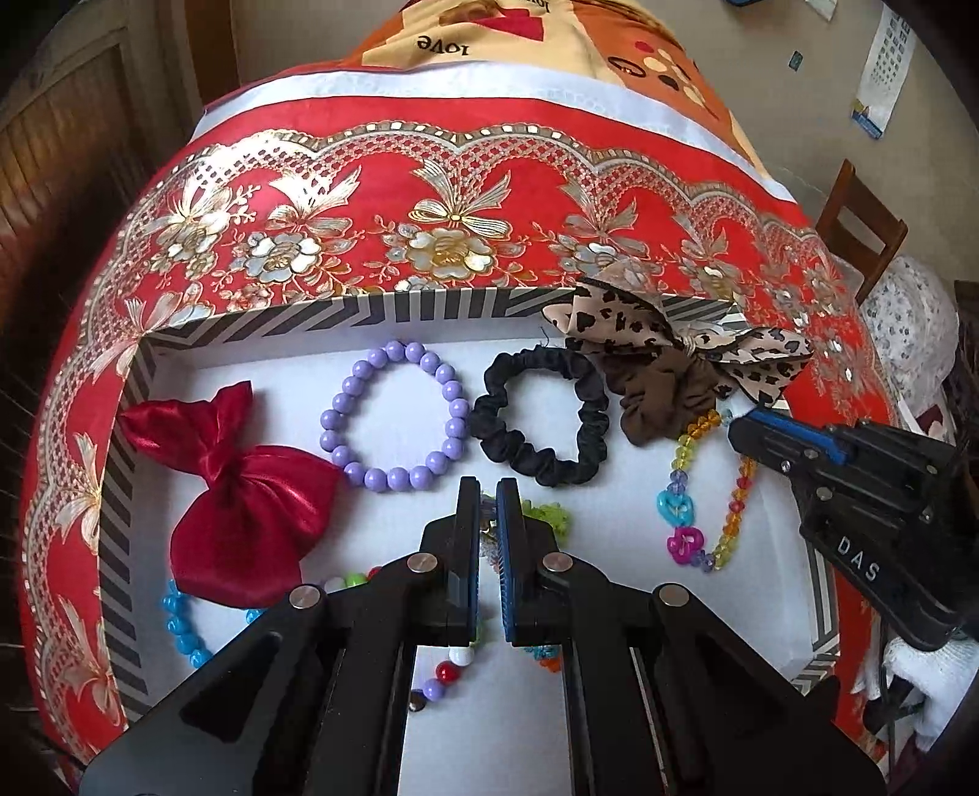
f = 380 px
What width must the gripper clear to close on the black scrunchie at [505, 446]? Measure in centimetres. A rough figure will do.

Around 6 cm.

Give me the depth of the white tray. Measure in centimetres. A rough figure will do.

Around 11 cm.

